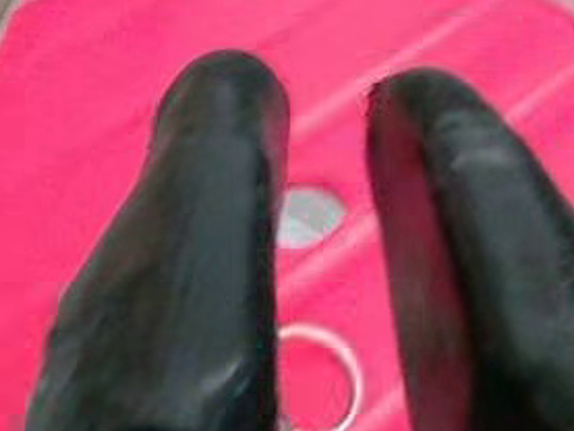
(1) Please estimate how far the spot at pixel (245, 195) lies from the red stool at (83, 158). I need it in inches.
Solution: 9.7 in
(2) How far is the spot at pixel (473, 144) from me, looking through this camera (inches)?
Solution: 2.9 in
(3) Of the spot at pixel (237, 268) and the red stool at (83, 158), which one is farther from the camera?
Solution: the red stool at (83, 158)
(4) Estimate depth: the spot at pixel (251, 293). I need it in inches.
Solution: 2.4 in
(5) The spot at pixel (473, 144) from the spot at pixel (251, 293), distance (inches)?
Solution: 1.0 in
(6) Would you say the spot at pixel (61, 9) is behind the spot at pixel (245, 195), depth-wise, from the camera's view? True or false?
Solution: true
